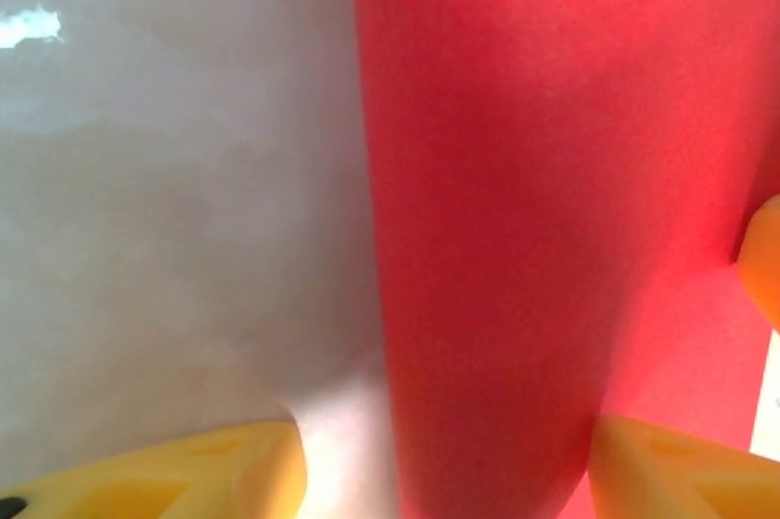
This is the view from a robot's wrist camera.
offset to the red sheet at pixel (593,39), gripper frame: 2.0 cm to the right / 6.0 cm up / 1.3 cm forward
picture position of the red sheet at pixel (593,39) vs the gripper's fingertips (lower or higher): higher
